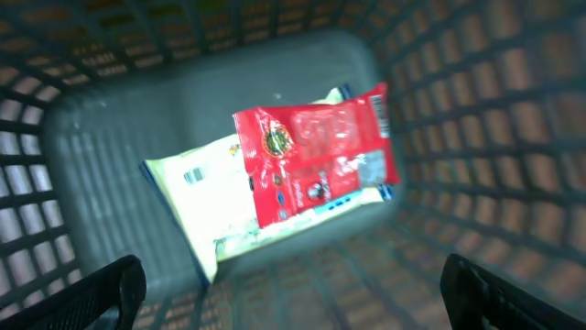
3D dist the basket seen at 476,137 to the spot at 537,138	4.7 centimetres
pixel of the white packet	206,198
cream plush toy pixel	cream plush toy not visible
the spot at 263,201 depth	28.5 centimetres
